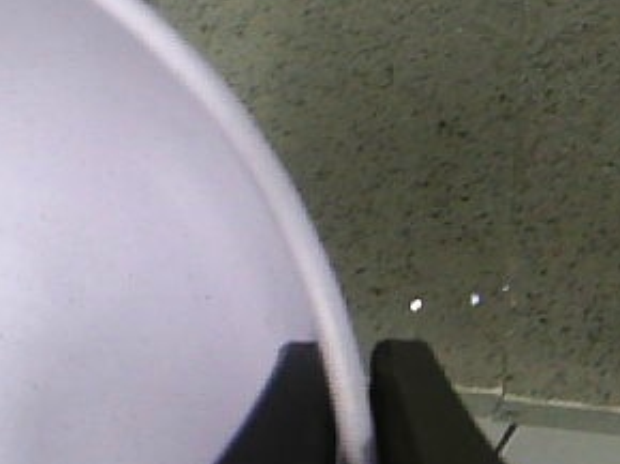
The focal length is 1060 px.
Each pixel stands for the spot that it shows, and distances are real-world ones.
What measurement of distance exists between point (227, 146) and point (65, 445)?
0.187 feet

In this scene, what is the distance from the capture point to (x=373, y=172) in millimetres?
421

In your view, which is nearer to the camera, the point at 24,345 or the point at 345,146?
the point at 24,345

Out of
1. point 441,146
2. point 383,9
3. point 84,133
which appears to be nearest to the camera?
point 84,133

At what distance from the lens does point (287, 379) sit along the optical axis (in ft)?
0.347

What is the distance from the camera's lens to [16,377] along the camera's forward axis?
15.9 centimetres

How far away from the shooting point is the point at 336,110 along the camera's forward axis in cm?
43.3

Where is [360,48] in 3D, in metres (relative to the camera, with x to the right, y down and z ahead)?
(0.021, -0.078, 0.444)

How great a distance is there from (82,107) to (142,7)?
0.027 meters

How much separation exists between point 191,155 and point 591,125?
1.043 ft

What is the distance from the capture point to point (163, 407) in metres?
0.151

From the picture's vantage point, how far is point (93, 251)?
15.3cm

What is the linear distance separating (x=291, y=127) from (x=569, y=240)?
0.120 meters

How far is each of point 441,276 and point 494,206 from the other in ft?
0.120

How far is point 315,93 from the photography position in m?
0.437

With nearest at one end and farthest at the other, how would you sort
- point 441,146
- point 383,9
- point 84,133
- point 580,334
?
point 84,133 < point 580,334 < point 441,146 < point 383,9

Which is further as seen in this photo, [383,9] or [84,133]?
[383,9]

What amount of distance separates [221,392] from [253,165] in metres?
0.042

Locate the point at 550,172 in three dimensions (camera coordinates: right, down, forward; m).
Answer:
(0.096, -0.024, 0.417)

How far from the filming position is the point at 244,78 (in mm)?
442

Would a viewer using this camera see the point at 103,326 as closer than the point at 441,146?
Yes

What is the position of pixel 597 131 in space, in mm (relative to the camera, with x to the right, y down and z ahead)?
(117, -41, 423)

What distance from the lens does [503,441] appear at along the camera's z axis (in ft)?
1.273
